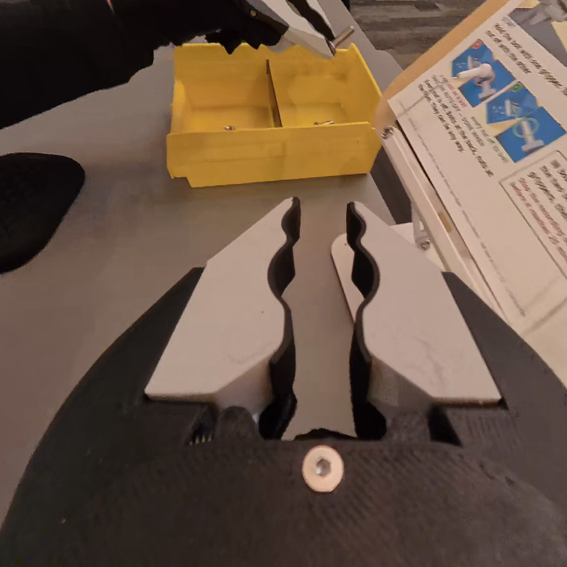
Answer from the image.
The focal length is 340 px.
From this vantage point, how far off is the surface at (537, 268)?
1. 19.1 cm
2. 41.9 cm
1
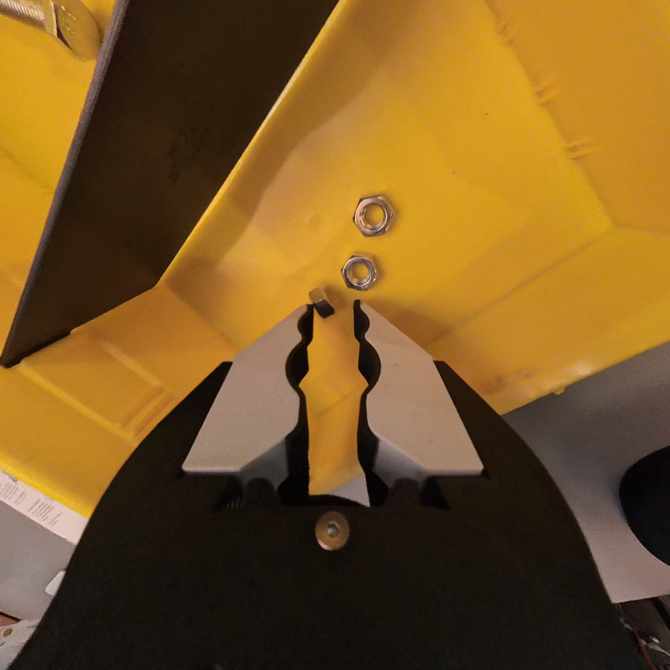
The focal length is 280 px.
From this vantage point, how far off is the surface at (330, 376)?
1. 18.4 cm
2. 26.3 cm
1
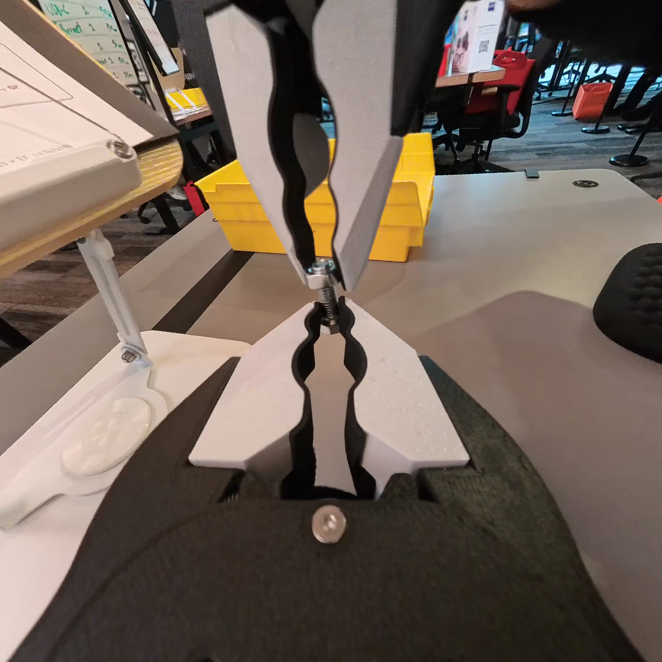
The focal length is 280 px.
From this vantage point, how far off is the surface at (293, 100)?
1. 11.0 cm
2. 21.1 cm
1
